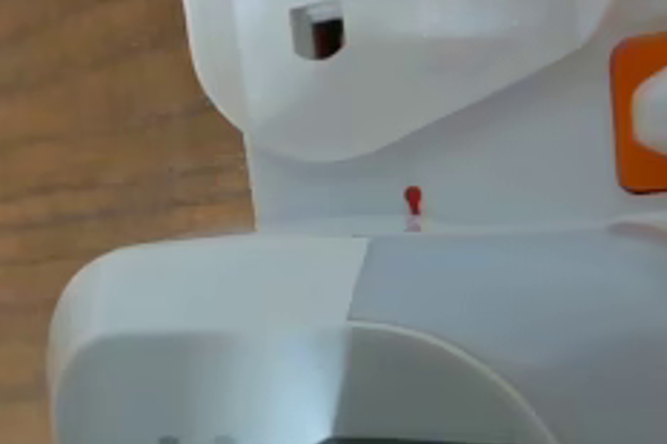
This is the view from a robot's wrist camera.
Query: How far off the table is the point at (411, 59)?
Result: It's 0.029 metres up.
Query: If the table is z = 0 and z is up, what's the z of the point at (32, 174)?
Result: It's 0.000 metres up.
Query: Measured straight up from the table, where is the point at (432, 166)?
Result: It's 0.028 metres up.
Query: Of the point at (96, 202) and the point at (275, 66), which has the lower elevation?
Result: The point at (96, 202) is lower.
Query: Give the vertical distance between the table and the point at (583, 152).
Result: Its height is 0.027 metres.
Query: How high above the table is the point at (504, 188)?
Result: It's 0.027 metres up.
